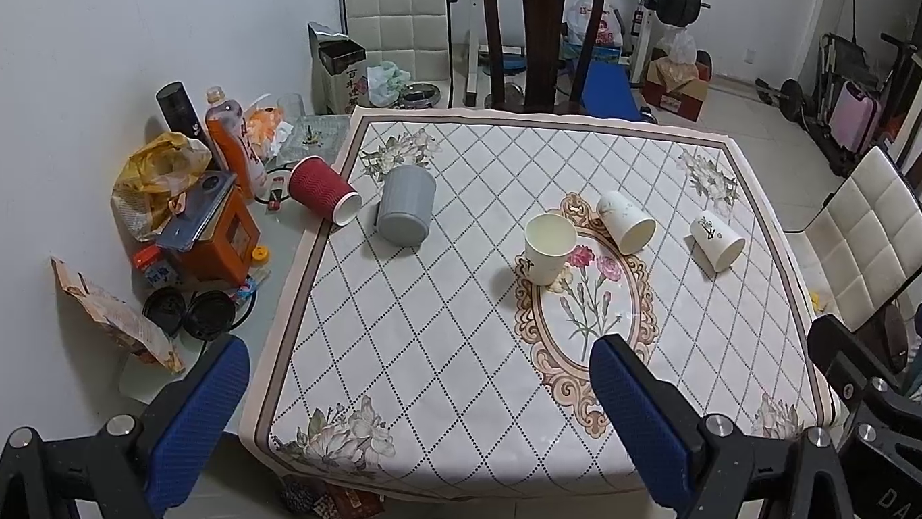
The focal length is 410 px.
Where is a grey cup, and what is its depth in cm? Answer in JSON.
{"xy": [408, 203], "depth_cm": 59.3}
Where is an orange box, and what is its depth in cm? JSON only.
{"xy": [212, 230], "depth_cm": 52.8}
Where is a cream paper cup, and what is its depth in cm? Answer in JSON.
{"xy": [549, 246], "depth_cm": 51.6}
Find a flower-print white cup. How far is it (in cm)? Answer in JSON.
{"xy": [715, 235], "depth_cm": 53.0}
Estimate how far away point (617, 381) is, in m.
0.09
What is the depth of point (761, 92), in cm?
213.6
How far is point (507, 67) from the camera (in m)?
2.28
